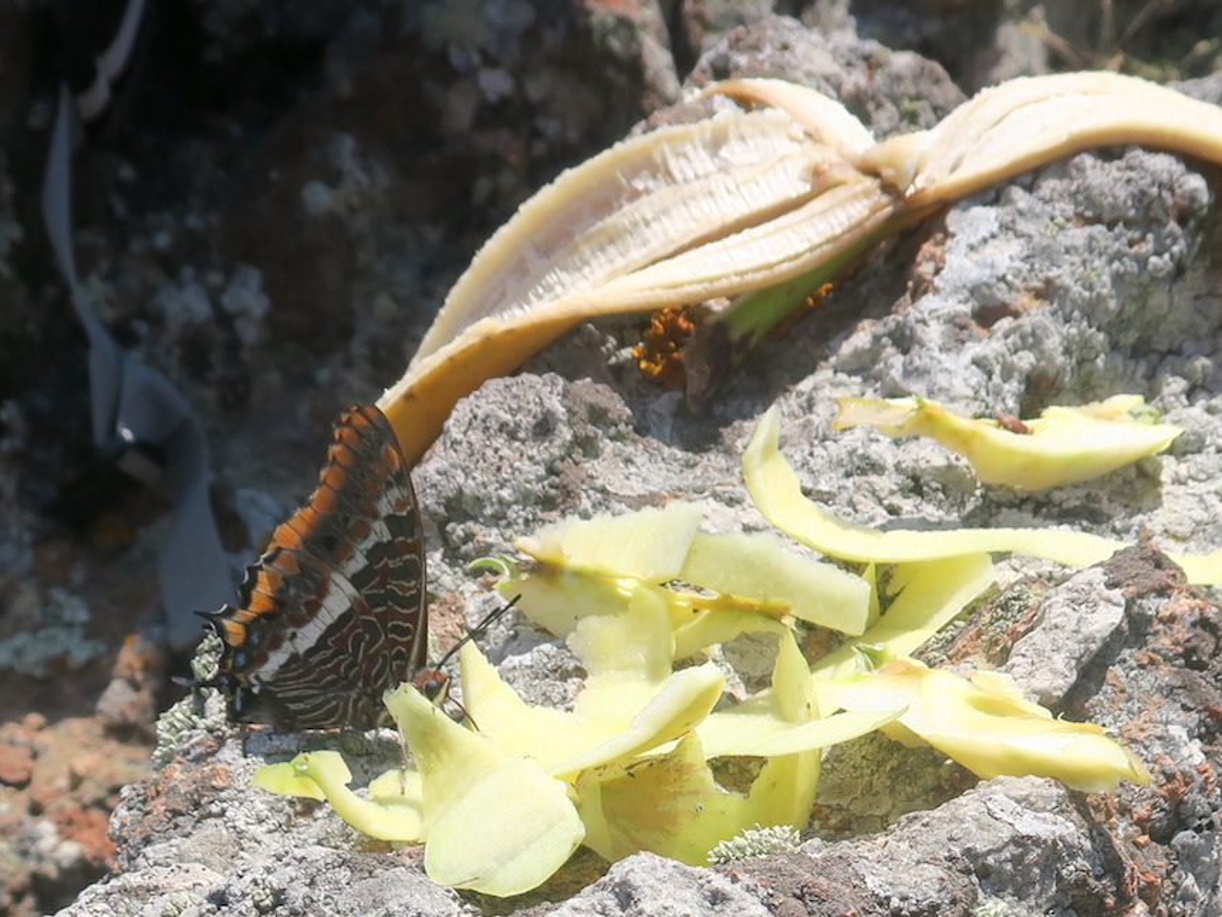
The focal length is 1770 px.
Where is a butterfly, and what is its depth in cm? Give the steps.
Position in the image: (331, 596)
Endpoints: (286, 728), (394, 430)
Size in the image = √((394 - 286)² + (728 - 430)²) = 317 px
Actual size ≈ 4.9 cm
Depth = focal length × actual size / size in the image = 1770 × 4.9 / 317 = 27.4 cm
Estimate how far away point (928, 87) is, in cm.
38.3
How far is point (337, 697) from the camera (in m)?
0.273
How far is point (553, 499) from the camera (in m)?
0.298
